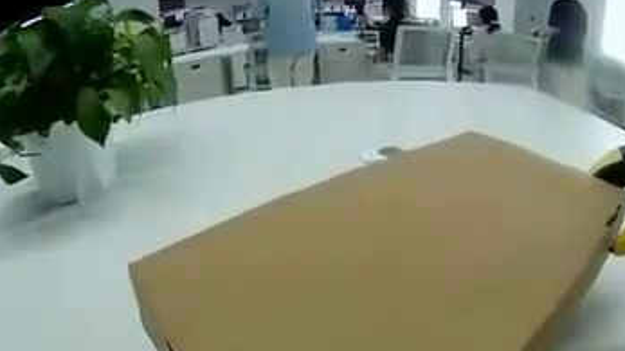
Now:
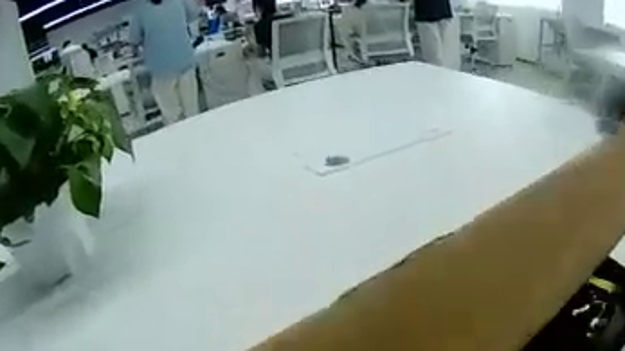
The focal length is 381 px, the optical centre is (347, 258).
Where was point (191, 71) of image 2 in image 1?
[309, 57]
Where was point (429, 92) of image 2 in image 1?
[530, 115]
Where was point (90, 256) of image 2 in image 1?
[105, 189]
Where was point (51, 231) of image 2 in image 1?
[66, 151]
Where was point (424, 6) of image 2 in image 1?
[557, 47]
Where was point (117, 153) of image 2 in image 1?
[191, 107]
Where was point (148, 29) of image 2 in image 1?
[273, 7]
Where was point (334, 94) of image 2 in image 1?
[427, 96]
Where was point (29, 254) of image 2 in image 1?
[43, 169]
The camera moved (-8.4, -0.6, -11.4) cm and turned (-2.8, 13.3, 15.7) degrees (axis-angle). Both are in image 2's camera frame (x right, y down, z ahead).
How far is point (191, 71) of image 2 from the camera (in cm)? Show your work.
Same point in image 1: (309, 57)
Lens distortion: too large to triangulate
Depth ≈ 237.6 cm
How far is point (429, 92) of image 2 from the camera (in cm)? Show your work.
Same point in image 1: (530, 115)
Lens distortion: too large to triangulate
Depth ≈ 91.5 cm
